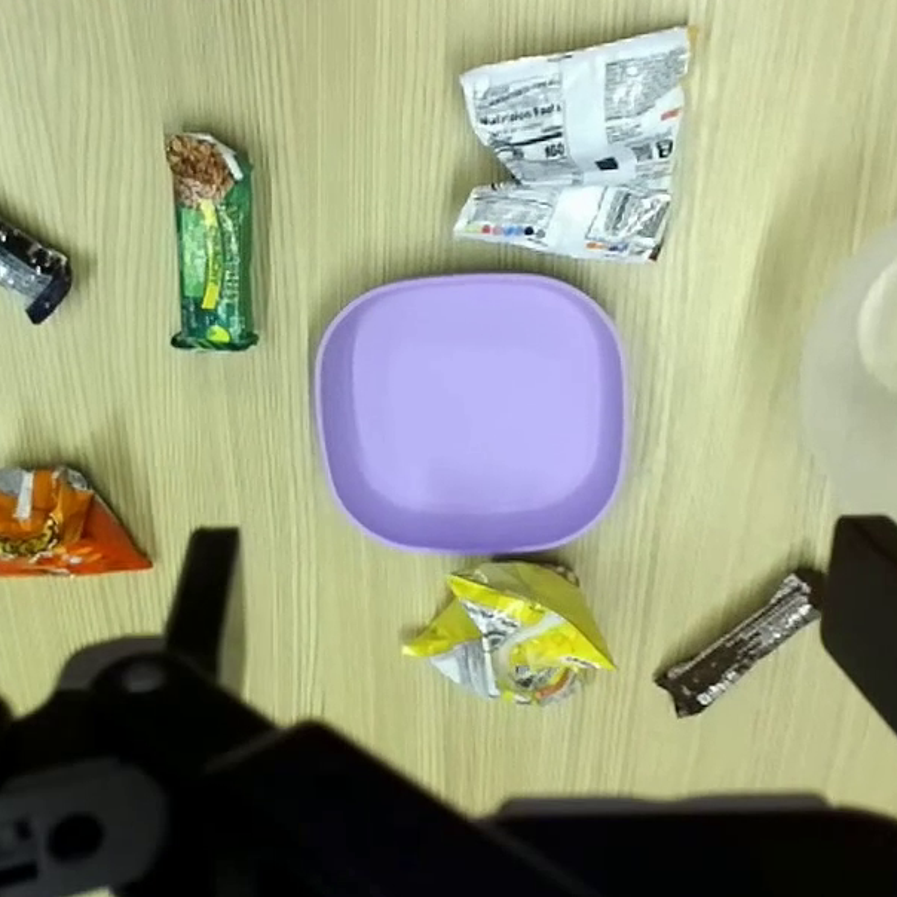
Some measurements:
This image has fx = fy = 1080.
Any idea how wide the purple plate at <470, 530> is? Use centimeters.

approximately 18.8 cm

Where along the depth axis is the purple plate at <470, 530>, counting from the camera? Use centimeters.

approximately 70.1 cm

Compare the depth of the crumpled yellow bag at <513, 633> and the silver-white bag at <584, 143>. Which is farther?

the crumpled yellow bag

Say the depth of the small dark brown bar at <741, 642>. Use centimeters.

approximately 70.7 cm

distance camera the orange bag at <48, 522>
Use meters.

approximately 0.699 m

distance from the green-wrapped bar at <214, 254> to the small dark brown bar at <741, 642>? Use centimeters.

approximately 41.9 cm

